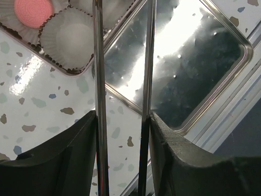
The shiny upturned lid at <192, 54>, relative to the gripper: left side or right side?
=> Right
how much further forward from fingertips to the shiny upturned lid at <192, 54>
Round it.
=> ~15 centimeters
